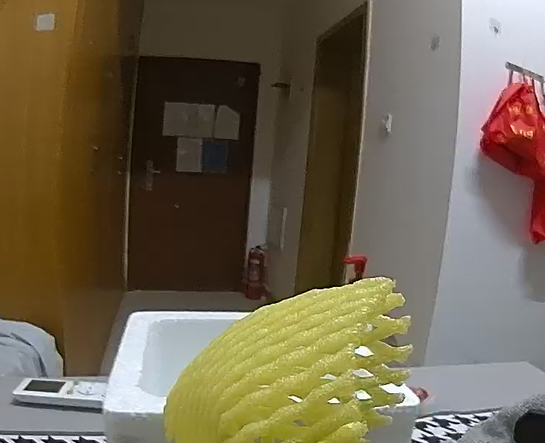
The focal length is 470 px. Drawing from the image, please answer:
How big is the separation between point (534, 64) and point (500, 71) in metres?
0.19

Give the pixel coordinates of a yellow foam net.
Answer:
[280, 398]

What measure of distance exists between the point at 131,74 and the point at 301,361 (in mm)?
3795

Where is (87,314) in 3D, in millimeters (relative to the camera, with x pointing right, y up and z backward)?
(-819, -382, -1905)

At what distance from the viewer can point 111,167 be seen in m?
2.72

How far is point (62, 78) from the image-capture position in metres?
1.31

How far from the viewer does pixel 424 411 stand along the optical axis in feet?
1.81

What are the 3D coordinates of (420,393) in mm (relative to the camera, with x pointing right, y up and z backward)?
(200, -220, -562)

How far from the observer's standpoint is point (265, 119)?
4.05 meters

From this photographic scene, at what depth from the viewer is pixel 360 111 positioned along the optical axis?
7.607ft

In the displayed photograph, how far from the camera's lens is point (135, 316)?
0.36 meters

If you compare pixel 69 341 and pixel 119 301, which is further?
pixel 119 301

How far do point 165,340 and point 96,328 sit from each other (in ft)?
6.54

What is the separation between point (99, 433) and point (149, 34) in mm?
3924

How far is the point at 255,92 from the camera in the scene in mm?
4007

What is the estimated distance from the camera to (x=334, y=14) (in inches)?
108.76

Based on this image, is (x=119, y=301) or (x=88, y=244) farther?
(x=119, y=301)

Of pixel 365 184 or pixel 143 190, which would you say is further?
pixel 143 190
